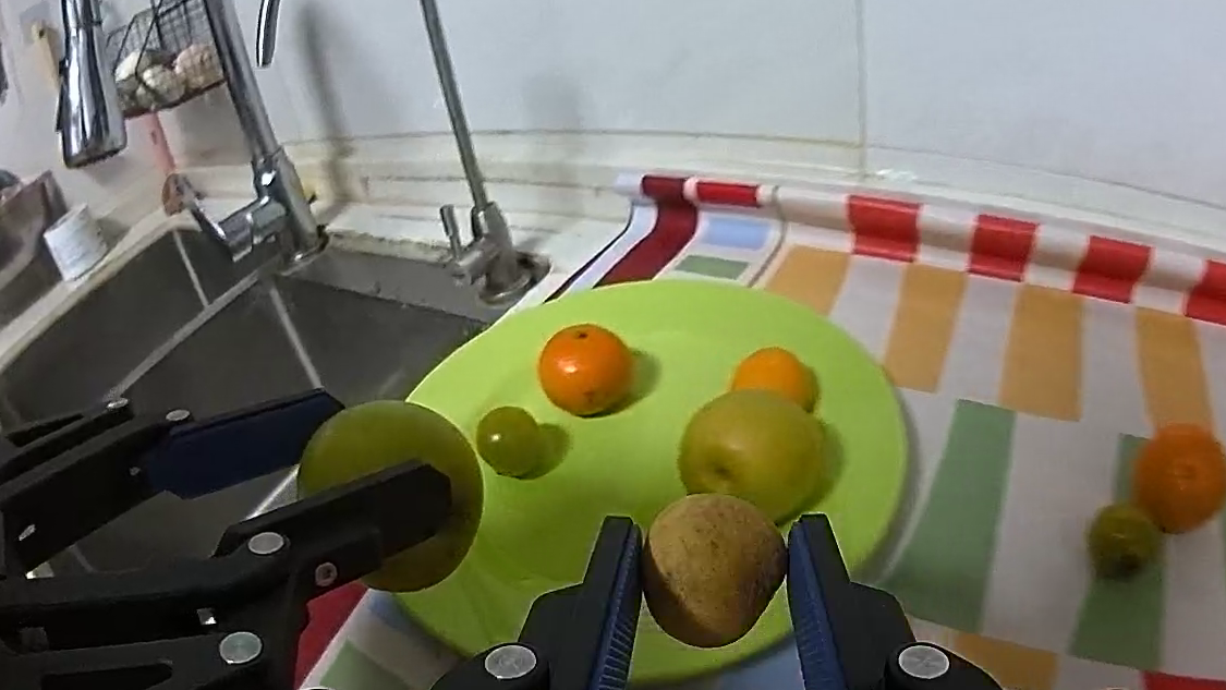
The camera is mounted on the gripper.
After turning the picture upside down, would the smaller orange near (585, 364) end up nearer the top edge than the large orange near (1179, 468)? no
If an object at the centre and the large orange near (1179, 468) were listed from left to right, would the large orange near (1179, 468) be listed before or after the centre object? after
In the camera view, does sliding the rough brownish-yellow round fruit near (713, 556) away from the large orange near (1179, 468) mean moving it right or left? left
